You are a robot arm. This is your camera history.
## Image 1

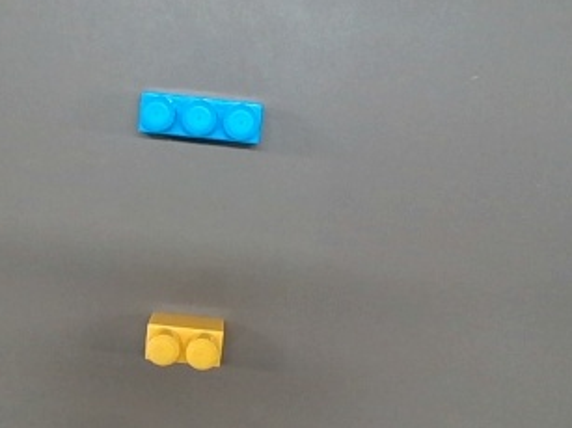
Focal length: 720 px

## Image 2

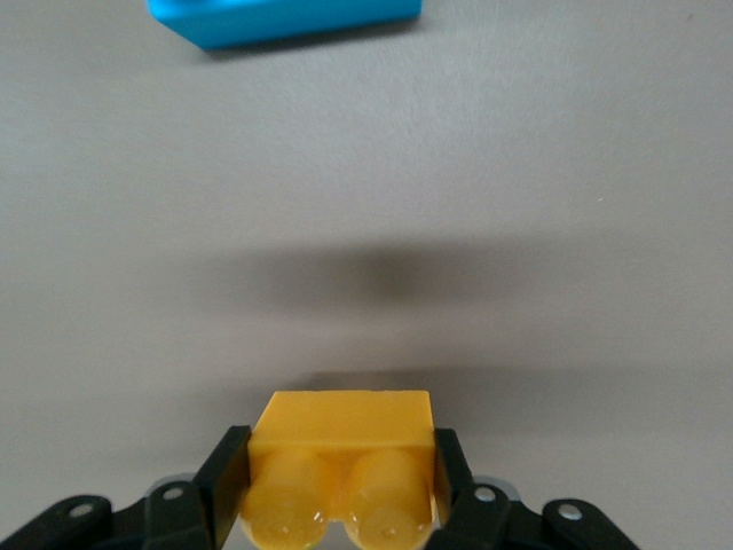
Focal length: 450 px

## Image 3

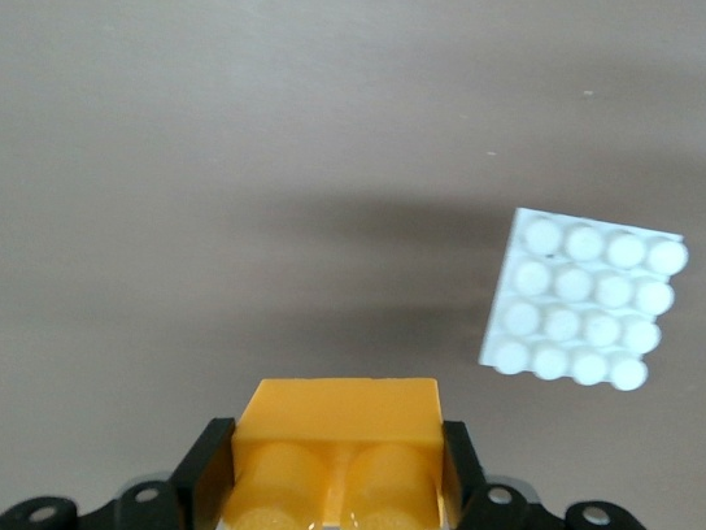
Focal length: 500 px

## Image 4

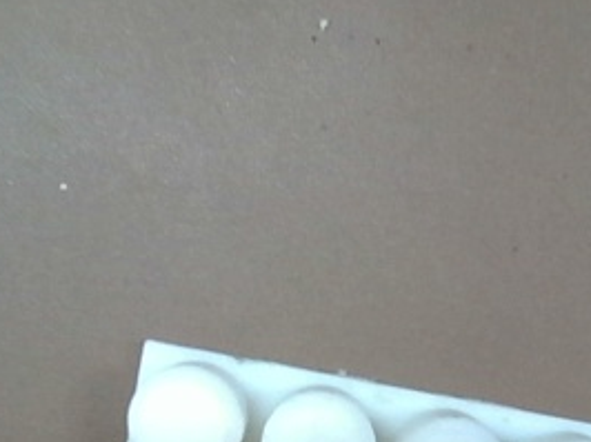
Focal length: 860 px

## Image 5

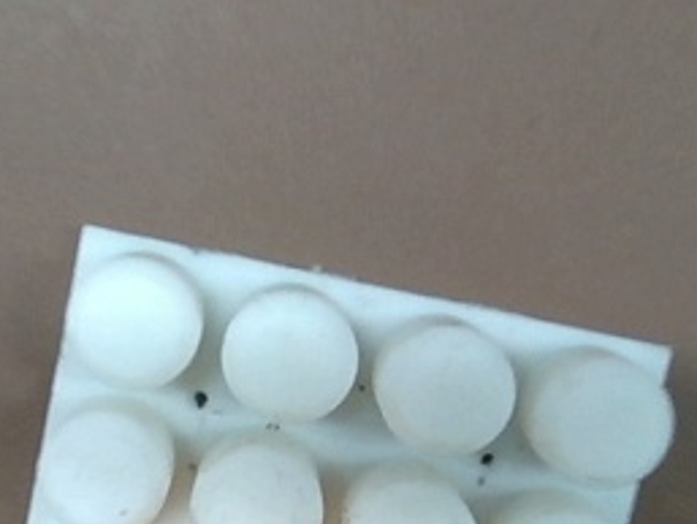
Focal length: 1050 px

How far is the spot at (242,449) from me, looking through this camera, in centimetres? 21.1
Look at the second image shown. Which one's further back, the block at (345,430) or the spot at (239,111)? spot at (239,111)
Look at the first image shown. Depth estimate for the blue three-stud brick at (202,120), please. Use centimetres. 54.9
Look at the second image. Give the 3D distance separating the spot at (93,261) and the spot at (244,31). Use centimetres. 12.7
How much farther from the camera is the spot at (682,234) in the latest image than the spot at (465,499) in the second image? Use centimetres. 12.4
